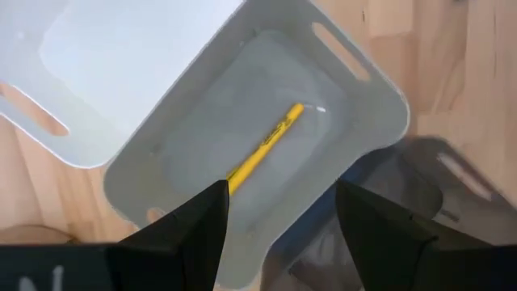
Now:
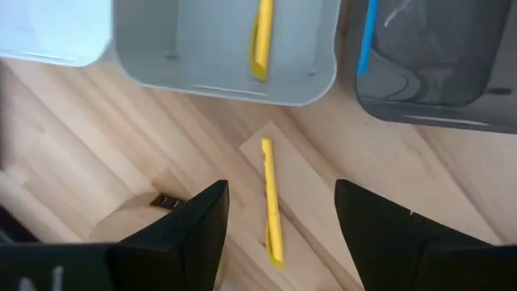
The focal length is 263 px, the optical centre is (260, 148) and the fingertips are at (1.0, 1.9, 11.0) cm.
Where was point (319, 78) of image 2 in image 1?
[257, 245]
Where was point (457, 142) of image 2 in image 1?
out of view
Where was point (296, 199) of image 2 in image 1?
out of view
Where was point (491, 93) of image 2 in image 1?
out of view
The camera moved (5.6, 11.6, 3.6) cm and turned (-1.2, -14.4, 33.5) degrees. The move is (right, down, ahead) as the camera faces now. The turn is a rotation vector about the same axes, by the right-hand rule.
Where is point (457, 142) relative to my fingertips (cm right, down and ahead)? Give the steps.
Match in image 1: out of view, so can't triangulate
Estimated depth: about 23.2 cm
Right of the camera: about 17.6 cm
Down from the camera: about -0.5 cm
From the fingertips = (right, down, depth) - fingertips = (17.6, -0.5, 23.2) - (1.0, 1.9, 11.0) = (16.6, -2.4, 12.2) cm
Would the fingertips close on that exact spot? no
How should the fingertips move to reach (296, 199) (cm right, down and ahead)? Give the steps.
Match in image 1: out of view, so can't triangulate
Estimated depth: about 26.0 cm
Right of the camera = (x - centre x) * depth / focal length = (296 - 260) * 26.0 / 263 = 3.6 cm
Down from the camera = (y - centre y) * depth / focal length = (199 - 148) * 26.0 / 263 = 5.0 cm
From the fingertips = (right, down, depth) - fingertips = (3.6, 5.0, 26.0) - (1.0, 1.9, 11.0) = (2.6, 3.1, 15.0) cm
Would the fingertips close on that exact spot? no
